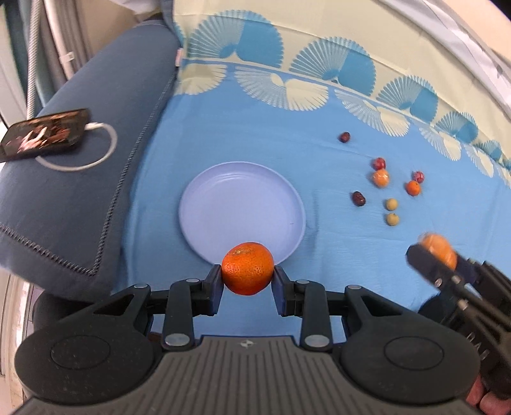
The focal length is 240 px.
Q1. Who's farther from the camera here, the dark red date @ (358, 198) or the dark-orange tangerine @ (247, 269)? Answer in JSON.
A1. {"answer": "dark red date"}

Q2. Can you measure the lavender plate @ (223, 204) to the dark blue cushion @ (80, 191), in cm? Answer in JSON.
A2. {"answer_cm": 22}

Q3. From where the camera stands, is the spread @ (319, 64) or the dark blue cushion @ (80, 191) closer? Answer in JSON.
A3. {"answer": "dark blue cushion"}

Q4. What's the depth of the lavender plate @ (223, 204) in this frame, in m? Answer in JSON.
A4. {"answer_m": 0.39}

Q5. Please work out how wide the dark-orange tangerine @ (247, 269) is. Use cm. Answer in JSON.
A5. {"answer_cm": 3}

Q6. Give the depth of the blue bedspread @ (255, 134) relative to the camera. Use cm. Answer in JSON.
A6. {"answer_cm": 49}

